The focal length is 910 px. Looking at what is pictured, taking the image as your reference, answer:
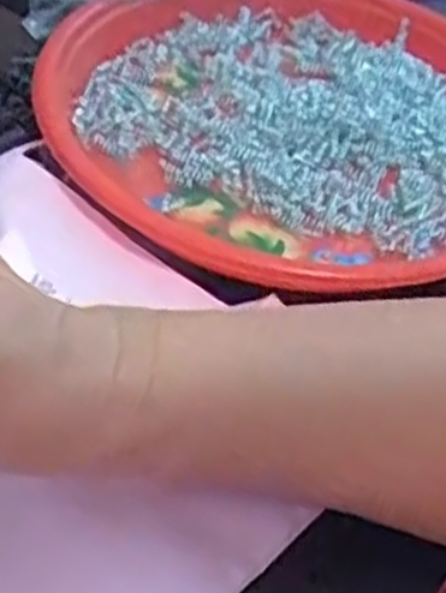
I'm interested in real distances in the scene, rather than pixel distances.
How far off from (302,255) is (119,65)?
0.497ft

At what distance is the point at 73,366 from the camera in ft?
0.788

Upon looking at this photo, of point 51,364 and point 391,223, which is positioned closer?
point 51,364

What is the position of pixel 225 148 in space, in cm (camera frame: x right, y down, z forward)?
(0.1, -6.8, 42.0)

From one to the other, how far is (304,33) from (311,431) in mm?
302

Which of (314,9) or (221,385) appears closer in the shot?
(221,385)

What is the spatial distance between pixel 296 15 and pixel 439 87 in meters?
0.101

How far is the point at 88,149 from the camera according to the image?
1.368ft

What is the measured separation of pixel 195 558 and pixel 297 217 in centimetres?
16.9

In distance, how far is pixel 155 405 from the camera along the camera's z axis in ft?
0.823

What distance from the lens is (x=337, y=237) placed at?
0.398 meters

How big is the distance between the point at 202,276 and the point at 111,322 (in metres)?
0.112

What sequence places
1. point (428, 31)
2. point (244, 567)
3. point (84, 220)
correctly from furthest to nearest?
point (428, 31) > point (84, 220) > point (244, 567)

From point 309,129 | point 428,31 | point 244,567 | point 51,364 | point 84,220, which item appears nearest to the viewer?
point 51,364

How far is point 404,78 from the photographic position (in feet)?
1.533

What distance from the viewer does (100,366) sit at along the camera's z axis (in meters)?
0.244

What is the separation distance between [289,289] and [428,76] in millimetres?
177

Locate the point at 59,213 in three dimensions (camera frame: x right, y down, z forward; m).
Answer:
(-0.068, -0.035, 0.381)

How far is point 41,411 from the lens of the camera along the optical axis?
23.4 cm

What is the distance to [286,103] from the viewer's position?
1.435 feet

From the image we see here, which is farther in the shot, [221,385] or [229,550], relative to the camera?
[229,550]

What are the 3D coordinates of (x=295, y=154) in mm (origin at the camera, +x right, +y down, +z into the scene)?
(33, -66, 425)

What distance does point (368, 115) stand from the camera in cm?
43.7
